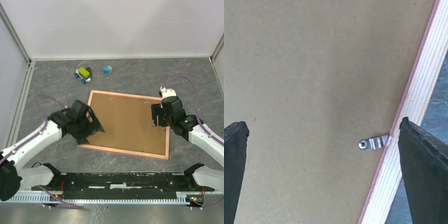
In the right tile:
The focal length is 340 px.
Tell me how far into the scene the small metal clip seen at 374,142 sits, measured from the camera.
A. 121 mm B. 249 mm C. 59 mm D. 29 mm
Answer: B.
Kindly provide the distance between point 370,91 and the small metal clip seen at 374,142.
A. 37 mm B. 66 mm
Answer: A.
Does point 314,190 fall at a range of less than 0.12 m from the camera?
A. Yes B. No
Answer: B.
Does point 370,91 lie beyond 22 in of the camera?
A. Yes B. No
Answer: B.
